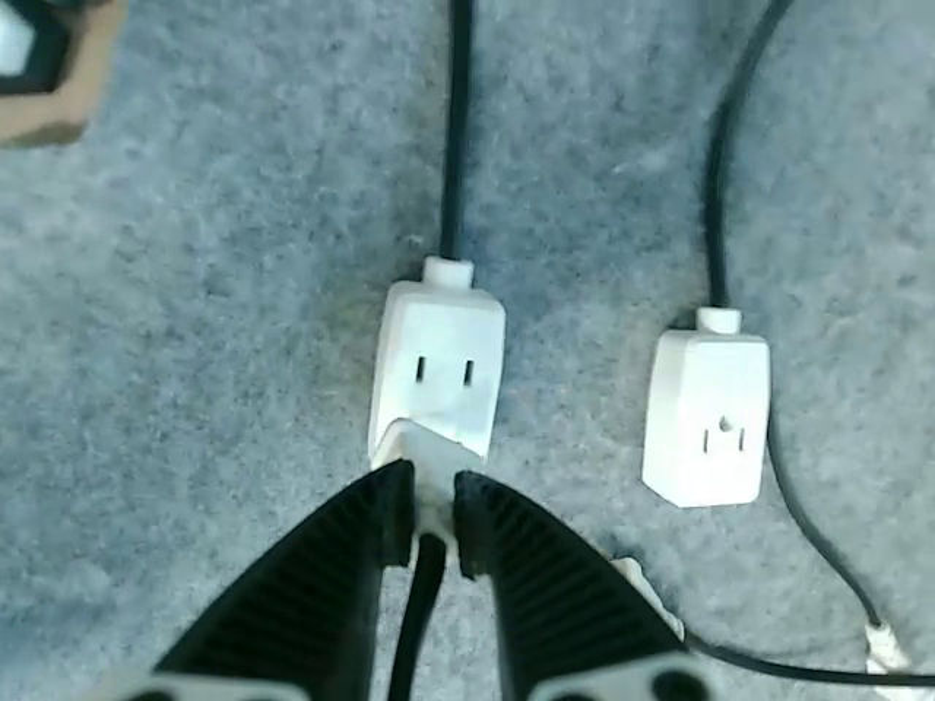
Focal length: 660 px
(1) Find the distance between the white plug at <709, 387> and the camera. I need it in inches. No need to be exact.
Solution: Approximately 7 inches
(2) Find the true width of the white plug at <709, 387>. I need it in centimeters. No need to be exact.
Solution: Approximately 3 centimeters
